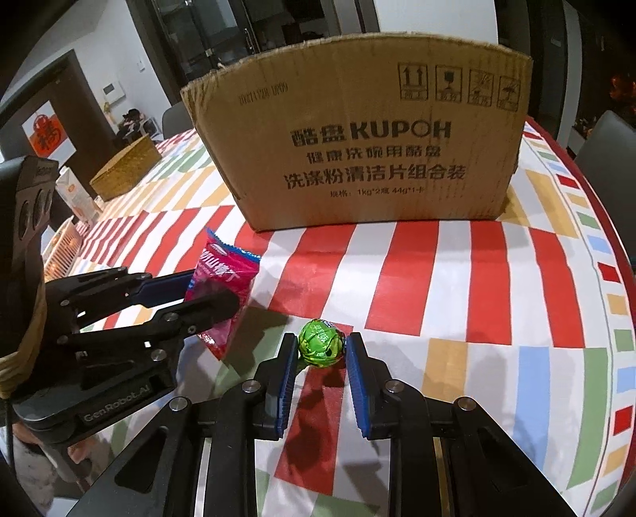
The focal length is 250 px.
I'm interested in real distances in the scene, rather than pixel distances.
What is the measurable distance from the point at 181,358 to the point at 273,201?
5.95 inches

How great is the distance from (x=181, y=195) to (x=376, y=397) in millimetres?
390

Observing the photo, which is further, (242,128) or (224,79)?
(242,128)

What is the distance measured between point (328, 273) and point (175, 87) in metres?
2.072

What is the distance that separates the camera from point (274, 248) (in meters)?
0.214

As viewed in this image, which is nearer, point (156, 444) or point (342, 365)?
point (156, 444)

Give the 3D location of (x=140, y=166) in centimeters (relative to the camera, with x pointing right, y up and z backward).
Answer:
(-48.6, 29.0, -47.8)

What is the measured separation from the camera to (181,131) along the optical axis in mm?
698

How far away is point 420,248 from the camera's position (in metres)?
0.180

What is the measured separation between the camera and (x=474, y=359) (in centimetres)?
12.6

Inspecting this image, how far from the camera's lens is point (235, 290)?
0.141 meters

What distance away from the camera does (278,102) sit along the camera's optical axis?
118mm

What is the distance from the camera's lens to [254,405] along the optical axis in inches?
2.88

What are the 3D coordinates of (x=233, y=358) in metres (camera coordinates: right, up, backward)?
(-0.064, -0.061, -0.163)

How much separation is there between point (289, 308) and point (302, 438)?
0.299 feet

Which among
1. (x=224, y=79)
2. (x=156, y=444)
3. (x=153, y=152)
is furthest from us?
(x=153, y=152)

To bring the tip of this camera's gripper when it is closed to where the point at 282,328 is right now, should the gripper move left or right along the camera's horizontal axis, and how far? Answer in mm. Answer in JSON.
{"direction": "left", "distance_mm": 28}

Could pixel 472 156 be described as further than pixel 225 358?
No

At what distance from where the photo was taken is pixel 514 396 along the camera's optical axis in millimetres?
103

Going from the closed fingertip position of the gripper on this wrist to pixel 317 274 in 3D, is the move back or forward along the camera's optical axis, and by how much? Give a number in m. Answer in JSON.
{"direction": "forward", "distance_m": 0.059}

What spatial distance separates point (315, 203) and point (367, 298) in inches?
3.36

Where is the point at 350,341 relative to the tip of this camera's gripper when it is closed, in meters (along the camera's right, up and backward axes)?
(0.012, 0.005, 0.018)

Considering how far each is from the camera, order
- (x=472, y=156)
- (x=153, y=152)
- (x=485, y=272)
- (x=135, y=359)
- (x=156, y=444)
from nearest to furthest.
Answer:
(x=156, y=444) → (x=135, y=359) → (x=472, y=156) → (x=485, y=272) → (x=153, y=152)

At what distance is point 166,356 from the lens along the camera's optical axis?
0.081 metres

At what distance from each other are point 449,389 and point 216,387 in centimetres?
15.6

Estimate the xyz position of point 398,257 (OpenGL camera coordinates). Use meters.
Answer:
(0.058, 0.013, -0.181)

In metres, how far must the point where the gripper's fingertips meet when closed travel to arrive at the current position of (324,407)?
0.044
